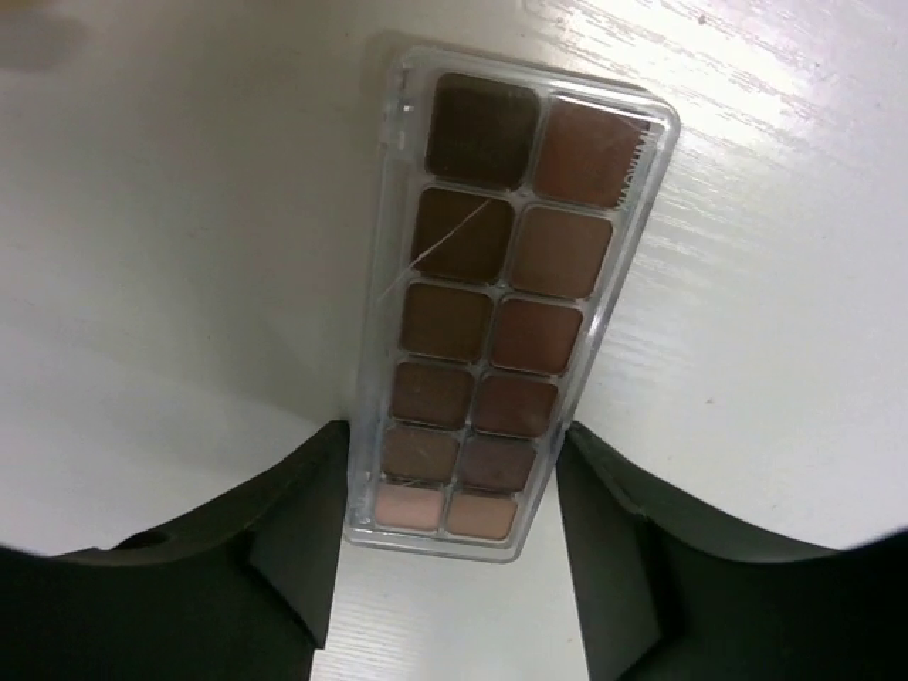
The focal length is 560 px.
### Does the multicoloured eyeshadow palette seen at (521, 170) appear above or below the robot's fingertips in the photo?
above

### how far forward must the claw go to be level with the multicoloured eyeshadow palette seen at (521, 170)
0.4 inches

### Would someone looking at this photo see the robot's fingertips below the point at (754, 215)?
yes

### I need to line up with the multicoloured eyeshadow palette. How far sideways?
0.5 inches to the right

